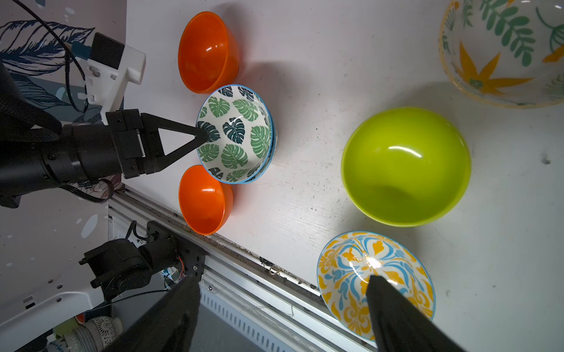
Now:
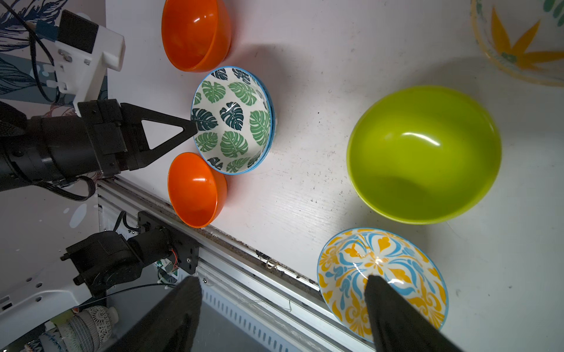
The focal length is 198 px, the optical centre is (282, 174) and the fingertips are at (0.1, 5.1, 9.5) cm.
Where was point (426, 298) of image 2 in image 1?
[417, 296]
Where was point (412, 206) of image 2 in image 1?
[400, 210]
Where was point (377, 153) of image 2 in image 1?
[369, 164]
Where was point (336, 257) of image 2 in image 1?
[334, 261]
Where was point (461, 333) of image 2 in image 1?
[453, 331]
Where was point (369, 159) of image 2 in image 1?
[361, 169]
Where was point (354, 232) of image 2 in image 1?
[350, 235]
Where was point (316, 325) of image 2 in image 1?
[317, 330]
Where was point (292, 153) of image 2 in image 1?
[293, 165]
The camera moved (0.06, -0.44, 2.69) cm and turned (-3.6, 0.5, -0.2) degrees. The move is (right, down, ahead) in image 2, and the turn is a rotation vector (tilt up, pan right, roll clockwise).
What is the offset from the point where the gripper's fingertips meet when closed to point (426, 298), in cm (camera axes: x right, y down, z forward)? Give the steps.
Same point in image 1: (417, 296)
Lens distortion: small
Without the rotation = (417, 296) rotated by (3.6, -0.5, 0.2) degrees = (409, 279)
Parallax in y = 279 − 298 = -19 px
Pixels from centre = 279 − 174 = 105 px
Depth = (focal length × move down − pixels from centre × move ahead) / parallax = (198 × (-0.44) − 105 × 2.69) / (-19) = (-87.12 − 282.45) / (-19) = -369.57 / (-19) = 19.5 cm
Right of the camera ≈ 14.3 cm
Down from the camera ≈ 11.5 cm
Offset = (right, down, depth) − fingertips = (14.3, 11.5, 19.5) − (0.1, 5.1, 9.5) = (14.2, 6.4, 10.0) cm
Between the fingers? no
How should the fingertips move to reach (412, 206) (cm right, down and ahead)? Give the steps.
Same point in image 1: (400, 210)
Lens distortion: small
Without the rotation = (400, 210) rotated by (3.6, -0.5, 0.2) degrees = (396, 198)
Parallax in x = 396 − 412 = -16 px
Pixels from centre = 396 − 282 = 114 px
Depth = (focal length × move right − pixels from centre × move ahead) / parallax = (198 × 0.06 − 114 × 2.69) / (-16) = (11.88 − 306.66) / (-16) = -294.78 / (-16) = 18.4 cm
Right of the camera ≈ 12.1 cm
Down from the camera ≈ 2.8 cm
Offset = (right, down, depth) − fingertips = (12.1, 2.8, 18.4) − (0.1, 5.1, 9.5) = (12.0, -2.3, 8.9) cm
Between the fingers? no
